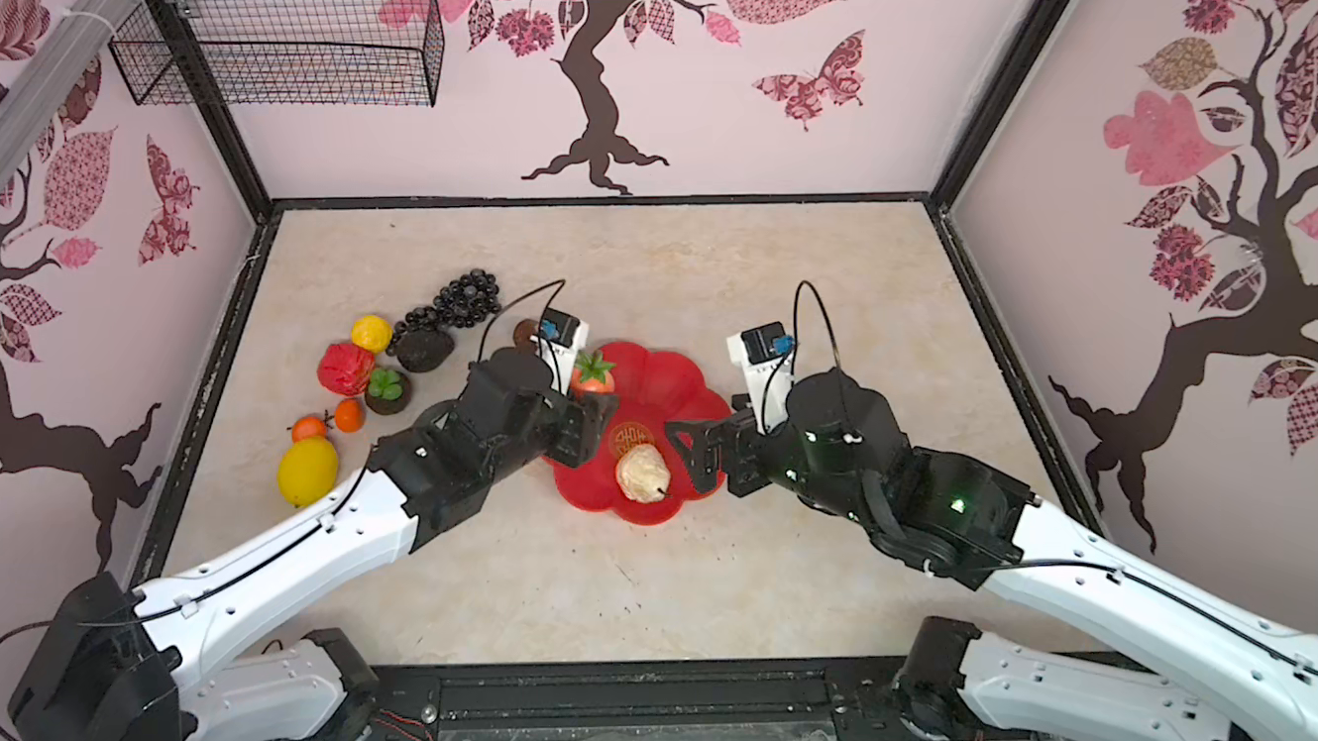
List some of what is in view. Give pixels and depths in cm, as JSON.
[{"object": "black wire basket", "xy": [189, 47], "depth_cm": 100.2}]
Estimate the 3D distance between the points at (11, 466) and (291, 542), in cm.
44.3
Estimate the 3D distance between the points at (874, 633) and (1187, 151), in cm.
63.6
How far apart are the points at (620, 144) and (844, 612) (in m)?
0.748
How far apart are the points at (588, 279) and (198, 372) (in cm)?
60.5
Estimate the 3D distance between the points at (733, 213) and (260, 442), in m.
0.809
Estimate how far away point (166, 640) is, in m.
0.418
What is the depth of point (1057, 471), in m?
0.976
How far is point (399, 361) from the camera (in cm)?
99.7
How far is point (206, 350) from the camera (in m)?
1.107
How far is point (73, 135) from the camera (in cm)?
81.5
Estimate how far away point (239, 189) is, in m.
1.199
